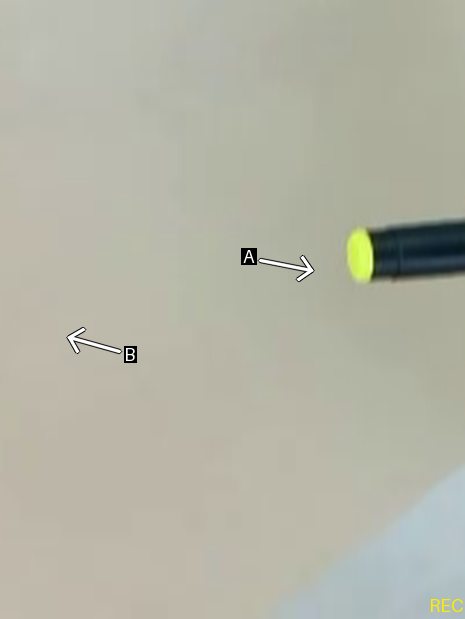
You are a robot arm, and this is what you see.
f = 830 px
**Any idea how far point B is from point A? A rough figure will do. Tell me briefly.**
Straight line: 136 mm.

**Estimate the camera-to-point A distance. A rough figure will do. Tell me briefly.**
Around 449 mm.

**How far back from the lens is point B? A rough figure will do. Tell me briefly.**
Roughly 446 mm from the viewpoint.

